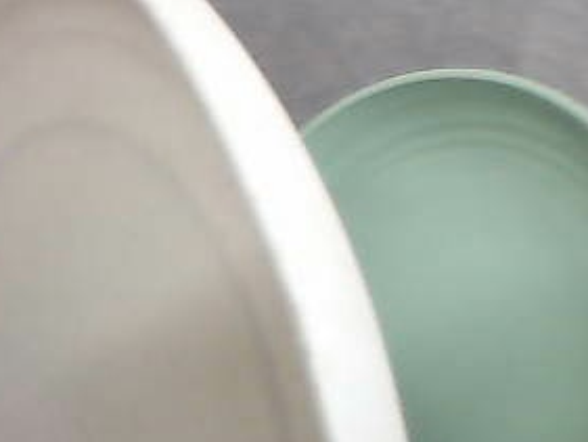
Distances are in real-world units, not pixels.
Input: Distance between point (331, 371) and point (109, 285) please
Output: 9.2 cm
Input: depth of point (331, 371)
Output: 8.6 cm
Input: Point (304, 296) is how far from the camera?
Output: 8.6 cm
Input: Give the depth of point (415, 120) relative to the camera.
Output: 34.7 cm
Input: Estimate depth: point (109, 285).
Output: 17.0 cm
Input: What's the front-to-back distance from point (47, 212) to point (413, 78), relative to the camera?
Output: 15.5 cm
Input: Let me know the depth of point (465, 107).
Output: 33.2 cm
Input: How far is point (47, 212) away from point (304, 296)?
Output: 10.5 cm
